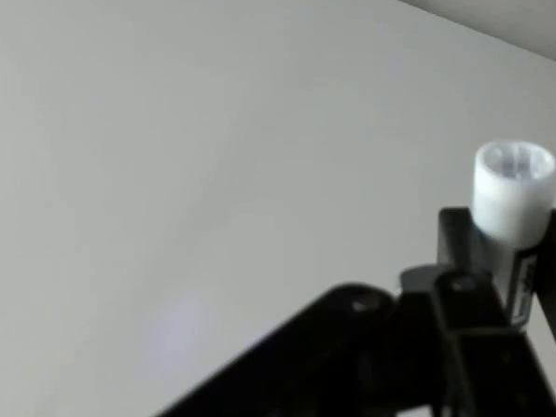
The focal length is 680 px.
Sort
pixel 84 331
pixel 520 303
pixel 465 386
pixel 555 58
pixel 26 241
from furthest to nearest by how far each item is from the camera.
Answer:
pixel 555 58 → pixel 26 241 → pixel 84 331 → pixel 520 303 → pixel 465 386

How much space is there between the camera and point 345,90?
1.297 feet

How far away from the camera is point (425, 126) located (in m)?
0.384

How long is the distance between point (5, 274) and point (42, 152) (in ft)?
0.226

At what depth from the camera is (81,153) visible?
1.205 feet

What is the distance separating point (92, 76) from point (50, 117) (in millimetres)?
34

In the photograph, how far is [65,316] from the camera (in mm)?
319

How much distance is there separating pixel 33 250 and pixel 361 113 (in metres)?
0.182

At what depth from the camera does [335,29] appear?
0.422 m

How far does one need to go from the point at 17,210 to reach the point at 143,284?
74 mm

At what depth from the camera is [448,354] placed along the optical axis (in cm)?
9.9

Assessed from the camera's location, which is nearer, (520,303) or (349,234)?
(520,303)

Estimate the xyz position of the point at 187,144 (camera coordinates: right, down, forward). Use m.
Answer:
(-0.047, -0.034, 0.373)

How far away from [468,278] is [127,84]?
30.4 cm

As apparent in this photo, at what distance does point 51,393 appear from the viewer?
30.1cm

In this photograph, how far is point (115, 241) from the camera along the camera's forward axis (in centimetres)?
34.0

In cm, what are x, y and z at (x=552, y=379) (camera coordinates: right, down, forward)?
(13.0, 8.1, 31.3)

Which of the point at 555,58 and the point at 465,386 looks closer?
the point at 465,386

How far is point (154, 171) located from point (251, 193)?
0.051m

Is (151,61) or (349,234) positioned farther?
(151,61)

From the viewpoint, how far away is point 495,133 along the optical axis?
382 millimetres

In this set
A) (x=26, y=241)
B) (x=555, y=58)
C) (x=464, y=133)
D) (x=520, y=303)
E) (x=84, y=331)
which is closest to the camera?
(x=520, y=303)

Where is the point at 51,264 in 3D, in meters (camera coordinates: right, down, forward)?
(-0.101, 0.025, 0.333)
